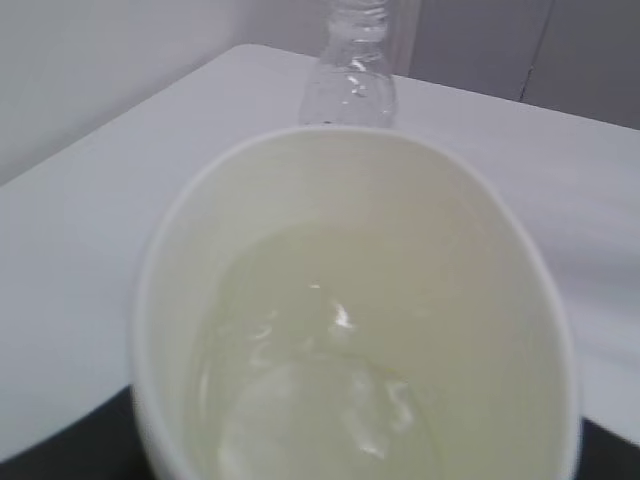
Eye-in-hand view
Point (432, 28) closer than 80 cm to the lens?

no

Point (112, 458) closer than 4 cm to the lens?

no

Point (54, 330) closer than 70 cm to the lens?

yes

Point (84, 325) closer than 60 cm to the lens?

yes

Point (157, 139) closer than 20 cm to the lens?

no

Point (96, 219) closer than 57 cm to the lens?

yes

